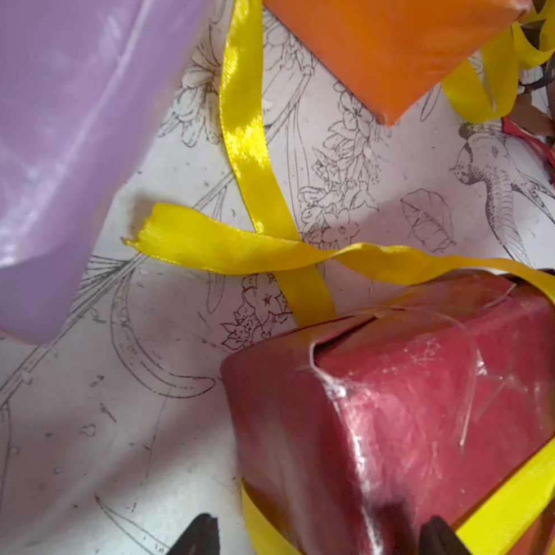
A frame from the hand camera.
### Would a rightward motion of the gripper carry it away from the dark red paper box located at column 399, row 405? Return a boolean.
false

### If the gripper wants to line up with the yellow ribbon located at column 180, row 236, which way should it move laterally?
left

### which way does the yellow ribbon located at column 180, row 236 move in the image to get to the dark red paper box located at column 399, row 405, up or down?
down

